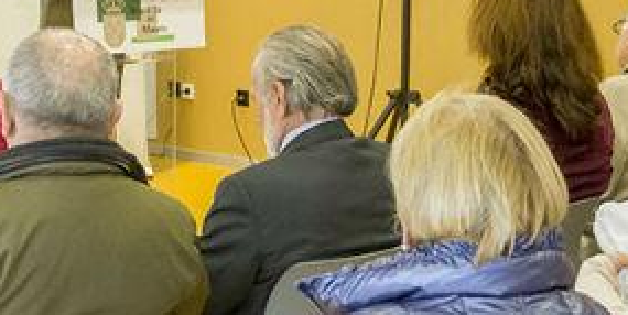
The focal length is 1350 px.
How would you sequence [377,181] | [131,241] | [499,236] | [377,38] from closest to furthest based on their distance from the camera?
[499,236], [131,241], [377,181], [377,38]

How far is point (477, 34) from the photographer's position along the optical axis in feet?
10.6

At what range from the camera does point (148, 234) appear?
2.18 metres

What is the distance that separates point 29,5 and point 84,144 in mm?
4345

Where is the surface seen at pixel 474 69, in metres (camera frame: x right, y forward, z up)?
(0.75, 6.36, 0.41)

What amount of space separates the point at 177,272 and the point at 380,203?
488 millimetres

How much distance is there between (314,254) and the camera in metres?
2.44

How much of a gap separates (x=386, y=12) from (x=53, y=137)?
14.5ft

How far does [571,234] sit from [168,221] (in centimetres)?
113

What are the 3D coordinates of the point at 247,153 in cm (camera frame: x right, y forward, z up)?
(-35, 718, 2)

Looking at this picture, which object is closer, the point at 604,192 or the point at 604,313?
the point at 604,313

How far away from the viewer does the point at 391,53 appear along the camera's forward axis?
6605 millimetres

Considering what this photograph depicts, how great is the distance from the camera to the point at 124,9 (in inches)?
229

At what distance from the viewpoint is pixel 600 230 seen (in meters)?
2.17

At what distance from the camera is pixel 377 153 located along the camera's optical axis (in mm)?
2590

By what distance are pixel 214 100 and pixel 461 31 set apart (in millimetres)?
1605

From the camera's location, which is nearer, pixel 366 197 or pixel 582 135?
pixel 366 197

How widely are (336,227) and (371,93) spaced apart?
428cm

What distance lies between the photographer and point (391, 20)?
6560 mm

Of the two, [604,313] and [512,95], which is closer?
[604,313]

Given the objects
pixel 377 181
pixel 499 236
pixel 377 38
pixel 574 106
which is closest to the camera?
pixel 499 236

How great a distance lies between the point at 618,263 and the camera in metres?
2.10

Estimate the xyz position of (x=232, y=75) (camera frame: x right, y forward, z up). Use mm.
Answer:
(-437, 7238, 437)
